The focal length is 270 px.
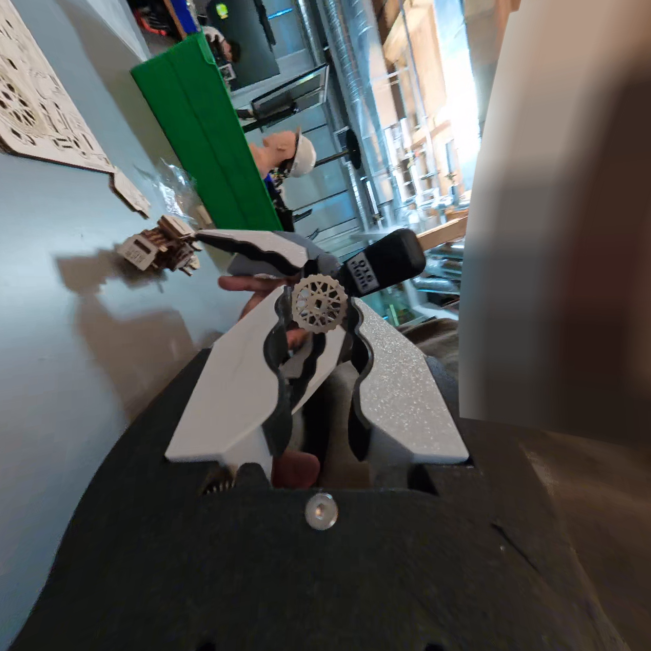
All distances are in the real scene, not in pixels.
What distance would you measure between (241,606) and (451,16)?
10.685 feet

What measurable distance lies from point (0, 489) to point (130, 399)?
5.9cm

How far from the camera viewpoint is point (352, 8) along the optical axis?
146.22 inches

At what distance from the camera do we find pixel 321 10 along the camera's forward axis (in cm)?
432.6

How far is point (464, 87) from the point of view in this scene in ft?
7.240

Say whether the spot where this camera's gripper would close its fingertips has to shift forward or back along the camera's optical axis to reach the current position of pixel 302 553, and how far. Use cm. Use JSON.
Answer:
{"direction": "back", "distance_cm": 10.8}

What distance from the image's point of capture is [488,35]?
203.5cm

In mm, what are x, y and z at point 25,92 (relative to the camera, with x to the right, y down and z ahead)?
(-159, -124, 145)

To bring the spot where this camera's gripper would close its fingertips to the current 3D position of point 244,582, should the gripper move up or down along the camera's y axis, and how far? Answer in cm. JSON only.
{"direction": "down", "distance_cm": 5.4}

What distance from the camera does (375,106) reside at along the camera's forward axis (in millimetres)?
4121

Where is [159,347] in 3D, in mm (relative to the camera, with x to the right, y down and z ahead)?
(-107, 14, 175)

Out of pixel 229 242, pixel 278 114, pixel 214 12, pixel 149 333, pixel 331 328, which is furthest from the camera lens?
pixel 214 12

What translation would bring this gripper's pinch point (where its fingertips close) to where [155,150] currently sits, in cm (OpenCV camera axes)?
(-19.6, -18.7, 16.2)

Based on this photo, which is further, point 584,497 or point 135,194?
point 135,194

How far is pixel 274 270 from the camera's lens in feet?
0.821

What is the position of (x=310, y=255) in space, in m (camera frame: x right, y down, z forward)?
(-0.014, -0.067, 0.261)

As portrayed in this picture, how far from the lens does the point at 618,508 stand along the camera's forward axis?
17.1 cm

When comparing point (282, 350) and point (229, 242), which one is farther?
point (229, 242)

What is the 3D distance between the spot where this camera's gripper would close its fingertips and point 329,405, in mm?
166

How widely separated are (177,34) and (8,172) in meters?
3.245

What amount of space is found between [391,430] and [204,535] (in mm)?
44

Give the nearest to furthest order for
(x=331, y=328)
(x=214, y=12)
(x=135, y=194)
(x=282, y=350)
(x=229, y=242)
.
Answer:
(x=282, y=350) < (x=331, y=328) < (x=229, y=242) < (x=135, y=194) < (x=214, y=12)

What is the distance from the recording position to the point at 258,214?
45.7cm

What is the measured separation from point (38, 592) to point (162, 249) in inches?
6.06

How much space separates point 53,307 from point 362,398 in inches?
5.22

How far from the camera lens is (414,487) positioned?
0.066 m

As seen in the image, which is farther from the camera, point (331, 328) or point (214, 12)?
point (214, 12)
